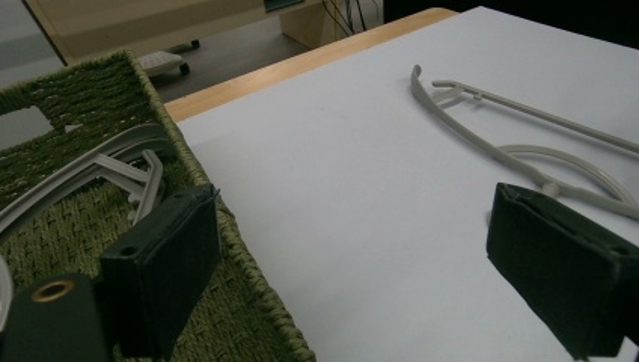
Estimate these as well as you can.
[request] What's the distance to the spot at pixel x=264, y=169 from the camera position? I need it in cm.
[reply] That's 33.5 cm.
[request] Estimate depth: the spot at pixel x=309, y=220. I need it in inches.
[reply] I'd say 11.2 in.
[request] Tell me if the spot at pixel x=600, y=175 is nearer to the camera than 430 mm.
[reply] Yes.
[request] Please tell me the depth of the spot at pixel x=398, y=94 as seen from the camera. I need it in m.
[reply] 0.423 m.
